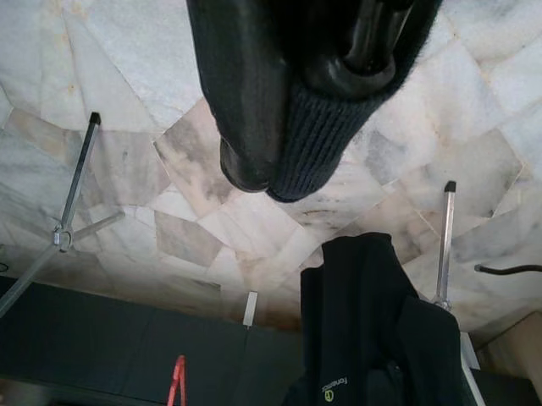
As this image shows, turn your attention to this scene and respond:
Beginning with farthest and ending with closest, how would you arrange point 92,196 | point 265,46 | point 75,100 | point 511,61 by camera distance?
point 92,196
point 75,100
point 511,61
point 265,46

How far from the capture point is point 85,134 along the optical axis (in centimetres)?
103.2

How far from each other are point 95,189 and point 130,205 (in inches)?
5.21

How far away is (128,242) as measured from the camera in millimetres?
1382

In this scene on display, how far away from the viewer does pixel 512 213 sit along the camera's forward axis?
1014mm

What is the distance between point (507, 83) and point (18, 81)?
1269mm

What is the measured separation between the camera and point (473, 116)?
0.833m

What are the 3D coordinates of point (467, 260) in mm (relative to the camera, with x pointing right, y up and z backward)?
(696, -185, -1185)

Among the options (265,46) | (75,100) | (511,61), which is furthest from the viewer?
(75,100)

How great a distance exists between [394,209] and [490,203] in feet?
0.907

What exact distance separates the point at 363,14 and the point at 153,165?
1.071 meters

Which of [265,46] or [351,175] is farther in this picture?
[351,175]

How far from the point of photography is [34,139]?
3.510 ft

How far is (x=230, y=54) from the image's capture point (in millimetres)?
86

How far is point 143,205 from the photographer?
1.217 m

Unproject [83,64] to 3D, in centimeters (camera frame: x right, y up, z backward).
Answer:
(-49.4, 37.9, -88.3)

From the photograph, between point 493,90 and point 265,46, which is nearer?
point 265,46

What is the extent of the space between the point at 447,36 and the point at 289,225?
711 mm

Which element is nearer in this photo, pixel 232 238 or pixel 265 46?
pixel 265 46

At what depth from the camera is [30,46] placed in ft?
2.848

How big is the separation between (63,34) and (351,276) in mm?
960

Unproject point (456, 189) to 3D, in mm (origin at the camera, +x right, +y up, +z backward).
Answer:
(544, 54, -983)

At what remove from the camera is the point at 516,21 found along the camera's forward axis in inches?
27.04
